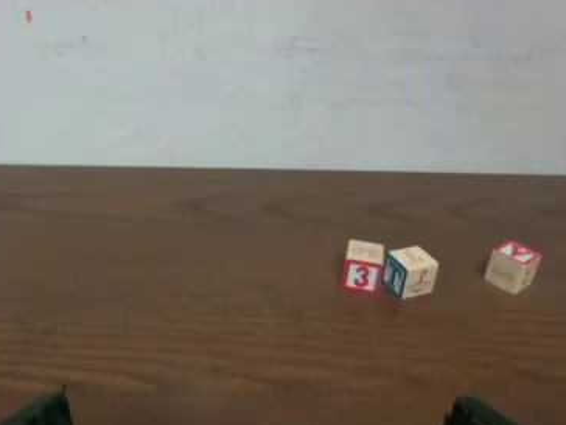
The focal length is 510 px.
How much is the width of the whitish block at pixel column 409, row 265?
Answer:
39 millimeters
